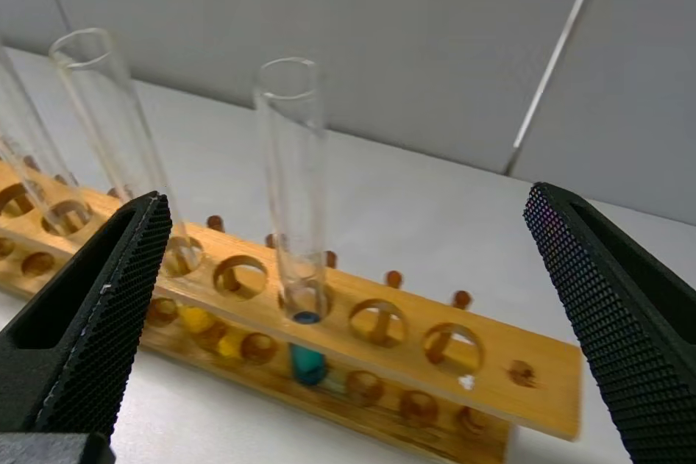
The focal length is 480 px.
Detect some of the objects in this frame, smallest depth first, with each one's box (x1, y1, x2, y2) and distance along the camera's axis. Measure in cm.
clear glass test tube: [255, 57, 329, 385]; 11.4 cm
clear glass test tube: [49, 28, 199, 274]; 12.5 cm

